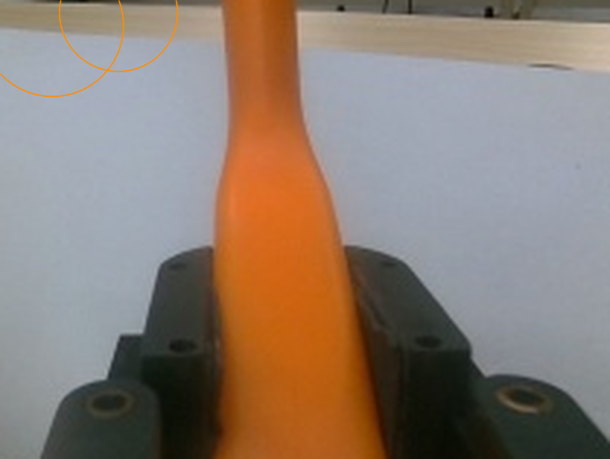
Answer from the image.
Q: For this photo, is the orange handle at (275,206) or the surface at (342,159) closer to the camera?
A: Pretty sure it's the orange handle at (275,206).
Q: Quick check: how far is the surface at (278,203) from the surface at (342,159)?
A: ~7.0in
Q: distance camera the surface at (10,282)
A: Its depth is about 9.5in.
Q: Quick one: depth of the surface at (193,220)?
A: 10.5in or so.
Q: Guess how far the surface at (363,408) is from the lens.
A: Maybe 3.2in.
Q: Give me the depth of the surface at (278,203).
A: Looks like 4.6in.
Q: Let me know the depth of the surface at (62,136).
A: 13.0in, roughly.
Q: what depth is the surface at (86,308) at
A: 9.0in, roughly.
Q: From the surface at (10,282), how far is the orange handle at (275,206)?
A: ~6.8in
